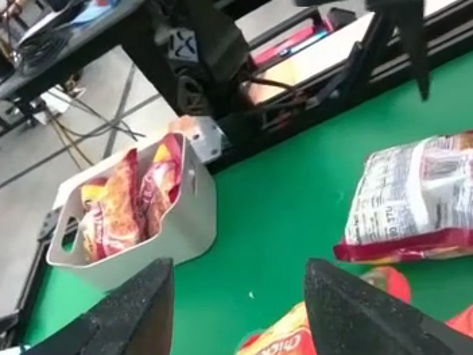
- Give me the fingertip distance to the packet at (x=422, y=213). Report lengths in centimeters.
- Measured at the fingertips, my distance to the packet at (x=422, y=213) is 25.8 centimeters.
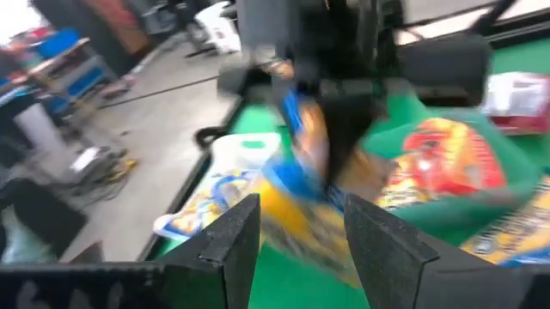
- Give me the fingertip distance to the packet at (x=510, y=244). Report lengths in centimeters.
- Measured at the fingertips, my distance to the packet at (x=510, y=244) is 24.8 centimeters.
